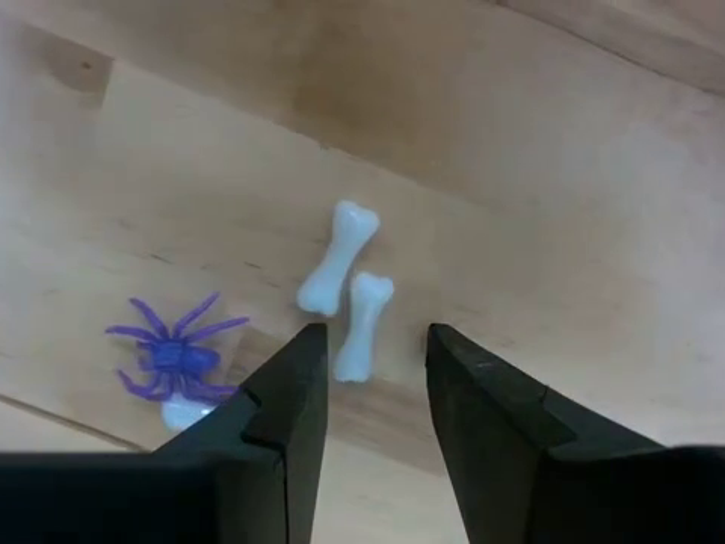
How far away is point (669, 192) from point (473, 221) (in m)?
0.041

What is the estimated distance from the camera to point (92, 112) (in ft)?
0.326

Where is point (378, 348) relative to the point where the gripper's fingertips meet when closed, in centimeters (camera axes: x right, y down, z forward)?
(-0.2, 0.0, 0.3)

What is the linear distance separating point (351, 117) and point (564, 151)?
1.74 inches

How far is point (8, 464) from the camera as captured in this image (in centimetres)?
3.3

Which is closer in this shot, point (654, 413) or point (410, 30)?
point (410, 30)

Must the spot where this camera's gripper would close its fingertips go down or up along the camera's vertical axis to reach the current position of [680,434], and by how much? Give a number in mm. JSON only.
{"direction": "down", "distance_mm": 21}

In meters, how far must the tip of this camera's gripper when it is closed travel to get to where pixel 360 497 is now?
0.042

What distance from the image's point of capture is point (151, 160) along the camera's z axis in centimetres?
10.2

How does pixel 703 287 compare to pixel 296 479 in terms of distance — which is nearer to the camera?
pixel 296 479

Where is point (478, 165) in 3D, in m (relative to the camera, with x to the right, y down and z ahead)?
(0.024, -0.022, 0.102)

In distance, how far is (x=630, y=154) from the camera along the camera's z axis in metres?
0.102

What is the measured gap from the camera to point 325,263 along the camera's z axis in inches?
4.24

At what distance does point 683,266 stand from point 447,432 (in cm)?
6.3

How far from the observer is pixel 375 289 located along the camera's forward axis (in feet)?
0.357

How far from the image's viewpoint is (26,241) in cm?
10.7

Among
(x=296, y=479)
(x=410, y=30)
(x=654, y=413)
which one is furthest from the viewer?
(x=654, y=413)

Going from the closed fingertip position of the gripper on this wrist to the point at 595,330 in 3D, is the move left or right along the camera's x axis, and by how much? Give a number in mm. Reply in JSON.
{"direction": "right", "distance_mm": 47}

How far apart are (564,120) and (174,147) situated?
0.080 meters

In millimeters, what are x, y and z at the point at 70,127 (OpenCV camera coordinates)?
(-62, -31, 100)

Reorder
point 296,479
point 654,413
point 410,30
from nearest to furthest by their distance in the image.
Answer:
point 296,479 → point 410,30 → point 654,413

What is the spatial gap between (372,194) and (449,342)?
0.113ft

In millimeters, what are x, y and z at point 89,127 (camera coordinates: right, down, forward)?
(-58, -31, 100)

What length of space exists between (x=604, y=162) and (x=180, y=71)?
0.291ft

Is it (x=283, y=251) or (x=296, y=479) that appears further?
(x=283, y=251)

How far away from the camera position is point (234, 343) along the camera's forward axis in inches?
4.43

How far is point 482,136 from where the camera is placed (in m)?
0.101
